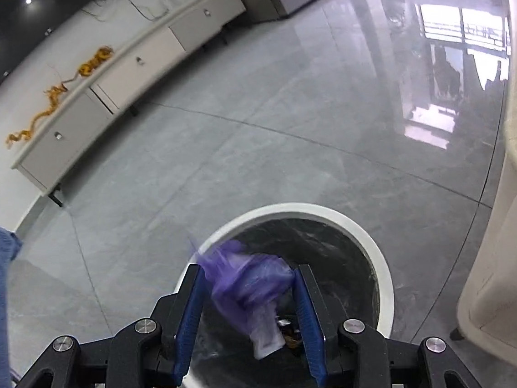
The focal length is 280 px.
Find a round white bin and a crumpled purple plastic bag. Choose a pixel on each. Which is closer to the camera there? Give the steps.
Round white bin: pixel (372, 255), depth: about 24.3 cm
Crumpled purple plastic bag: pixel (241, 282), depth: about 10.6 cm
Depths: 10.6 < 24.3
Closer: crumpled purple plastic bag
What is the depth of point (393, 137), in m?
0.639
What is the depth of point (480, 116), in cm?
53.9
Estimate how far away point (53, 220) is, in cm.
135.7
